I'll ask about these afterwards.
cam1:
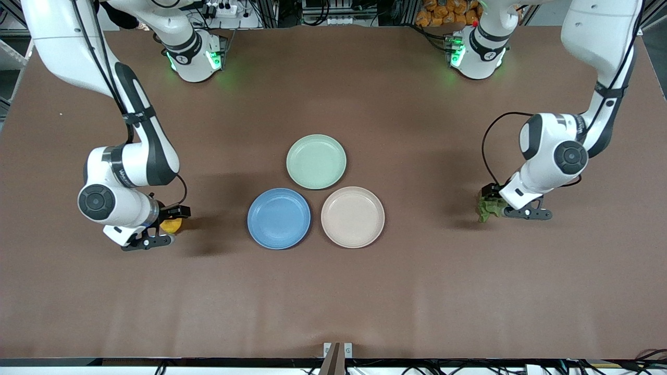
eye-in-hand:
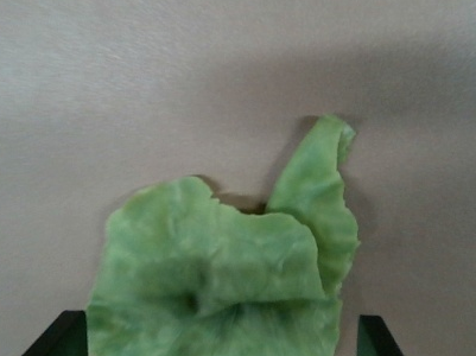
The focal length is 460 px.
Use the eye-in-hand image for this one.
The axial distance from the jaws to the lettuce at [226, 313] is 28 mm.
